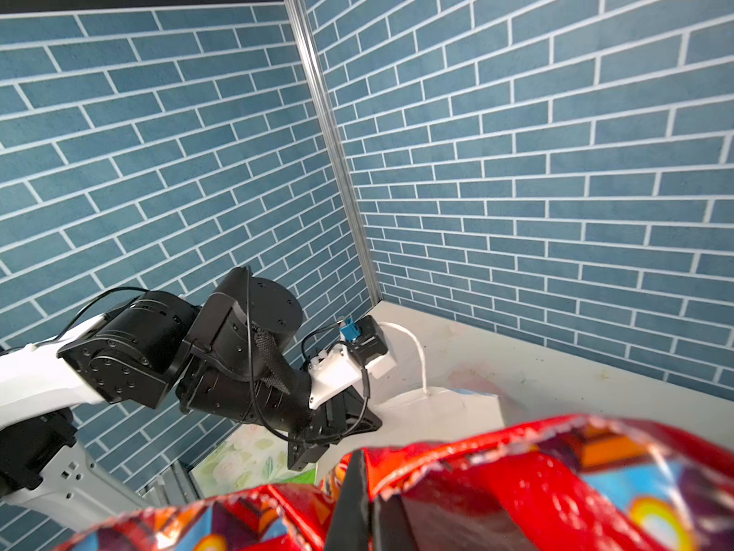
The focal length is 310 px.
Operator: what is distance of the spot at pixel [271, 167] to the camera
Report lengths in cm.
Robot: 81.3
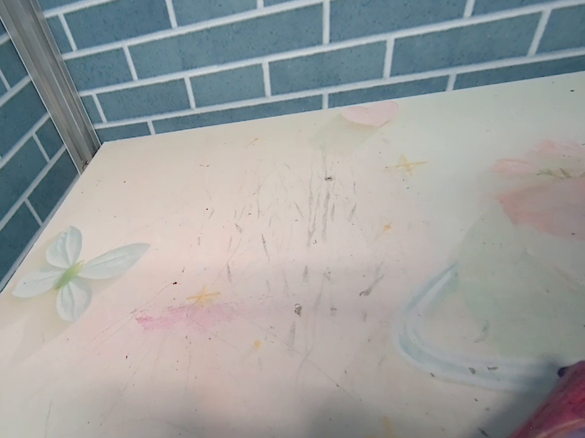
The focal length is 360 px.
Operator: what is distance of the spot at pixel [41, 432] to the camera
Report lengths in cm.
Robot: 16.6
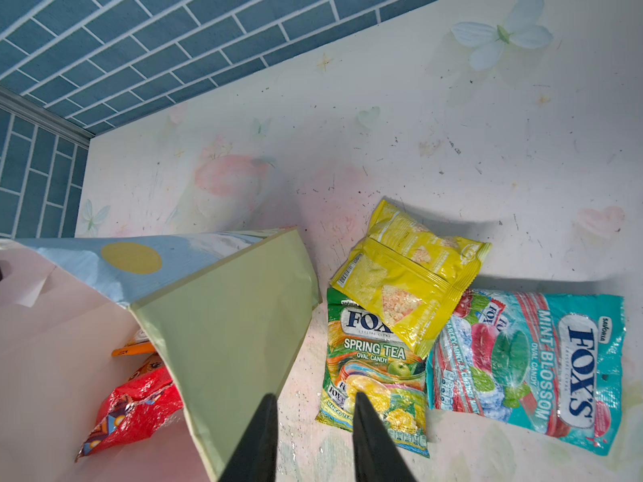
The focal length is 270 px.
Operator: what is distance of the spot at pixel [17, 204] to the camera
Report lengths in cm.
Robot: 58.6
